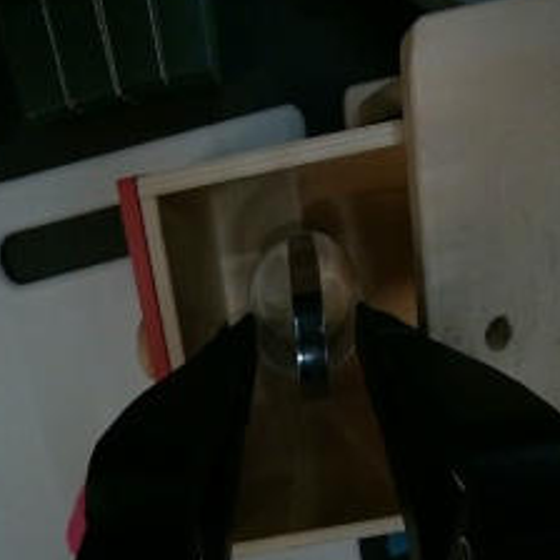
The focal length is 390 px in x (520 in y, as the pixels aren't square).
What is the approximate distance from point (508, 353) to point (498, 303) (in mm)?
13

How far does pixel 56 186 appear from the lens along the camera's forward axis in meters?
0.23

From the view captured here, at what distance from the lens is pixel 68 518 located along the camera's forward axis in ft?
0.85

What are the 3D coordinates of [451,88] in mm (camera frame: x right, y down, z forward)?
(48, -40, 109)

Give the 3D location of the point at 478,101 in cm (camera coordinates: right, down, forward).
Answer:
(5.6, -3.8, 11.0)

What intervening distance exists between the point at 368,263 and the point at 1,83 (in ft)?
0.71

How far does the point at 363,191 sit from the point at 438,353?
125 millimetres

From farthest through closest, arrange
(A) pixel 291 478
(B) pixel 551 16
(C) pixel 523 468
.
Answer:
(A) pixel 291 478 → (B) pixel 551 16 → (C) pixel 523 468

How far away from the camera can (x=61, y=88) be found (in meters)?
0.19

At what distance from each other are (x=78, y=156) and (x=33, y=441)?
14.0 cm

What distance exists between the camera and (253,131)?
0.22 m

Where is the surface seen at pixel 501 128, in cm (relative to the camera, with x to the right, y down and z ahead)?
(6.4, -3.3, 11.1)

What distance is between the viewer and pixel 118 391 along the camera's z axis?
0.808ft

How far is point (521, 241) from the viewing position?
11.6 cm

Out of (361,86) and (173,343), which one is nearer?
(173,343)

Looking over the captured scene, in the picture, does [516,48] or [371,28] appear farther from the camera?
[371,28]

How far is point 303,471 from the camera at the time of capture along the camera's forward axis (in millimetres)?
166

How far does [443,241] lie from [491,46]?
42mm

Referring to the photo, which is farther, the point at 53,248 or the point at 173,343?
the point at 53,248

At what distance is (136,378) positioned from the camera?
24.5 centimetres

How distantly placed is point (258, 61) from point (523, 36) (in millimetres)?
142

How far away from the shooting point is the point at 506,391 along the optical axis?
81 mm

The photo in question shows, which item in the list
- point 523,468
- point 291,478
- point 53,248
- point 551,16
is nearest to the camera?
point 523,468
